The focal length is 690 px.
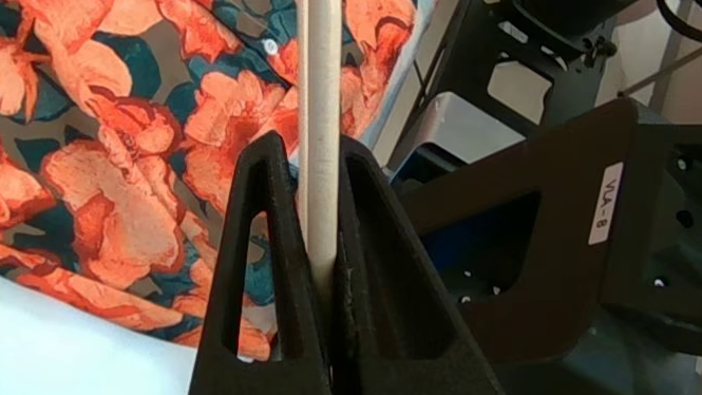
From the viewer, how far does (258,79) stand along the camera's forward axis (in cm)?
47.1

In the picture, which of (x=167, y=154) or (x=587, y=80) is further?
(x=587, y=80)

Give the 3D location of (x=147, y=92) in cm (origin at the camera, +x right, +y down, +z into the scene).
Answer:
(-13.1, -6.7, 42.2)

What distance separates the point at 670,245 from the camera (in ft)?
0.92

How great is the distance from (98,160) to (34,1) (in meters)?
0.10

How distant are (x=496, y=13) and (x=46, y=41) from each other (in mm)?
396

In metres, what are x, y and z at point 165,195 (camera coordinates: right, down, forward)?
(-0.114, -0.001, 0.405)

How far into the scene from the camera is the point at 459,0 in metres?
0.64

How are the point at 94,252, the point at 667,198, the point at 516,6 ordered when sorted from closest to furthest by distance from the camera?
the point at 667,198 → the point at 94,252 → the point at 516,6

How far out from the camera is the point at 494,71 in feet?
1.98

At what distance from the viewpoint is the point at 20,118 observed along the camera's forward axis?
1.202 feet

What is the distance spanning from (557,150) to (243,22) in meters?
0.23

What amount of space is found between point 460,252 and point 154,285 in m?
0.18

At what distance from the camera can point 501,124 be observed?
57.4cm

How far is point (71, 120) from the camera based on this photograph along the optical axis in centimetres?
37.5

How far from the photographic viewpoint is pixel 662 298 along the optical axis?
0.27 meters

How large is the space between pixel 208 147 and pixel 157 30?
83mm

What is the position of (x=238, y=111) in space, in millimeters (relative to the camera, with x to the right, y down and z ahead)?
(-78, -58, 459)

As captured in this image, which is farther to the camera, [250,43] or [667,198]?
[250,43]

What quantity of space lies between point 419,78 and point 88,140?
32.1 centimetres

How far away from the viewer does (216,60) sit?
453mm

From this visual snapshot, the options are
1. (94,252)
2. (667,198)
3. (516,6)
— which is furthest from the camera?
(516,6)

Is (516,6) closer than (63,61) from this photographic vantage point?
No
